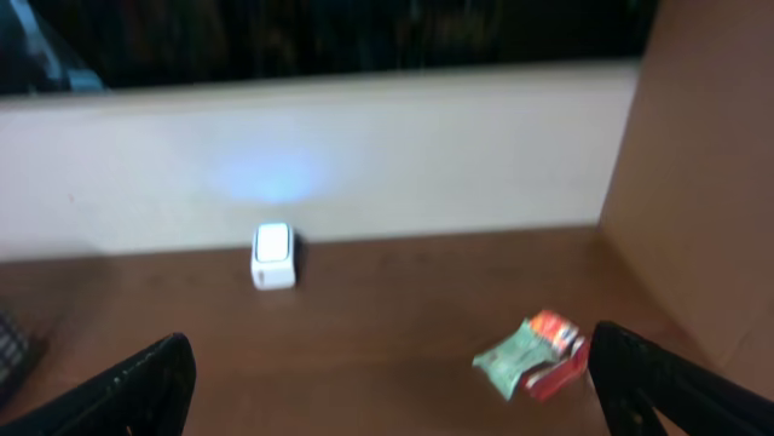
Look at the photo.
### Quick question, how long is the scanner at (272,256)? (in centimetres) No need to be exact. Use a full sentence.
Judging from the image, the scanner at (272,256) is about 15cm long.

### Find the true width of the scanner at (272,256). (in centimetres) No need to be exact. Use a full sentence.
The width of the scanner at (272,256) is 9cm.

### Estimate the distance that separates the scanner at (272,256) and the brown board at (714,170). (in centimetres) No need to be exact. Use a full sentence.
As the crow flies, the scanner at (272,256) to the brown board at (714,170) is 81cm.

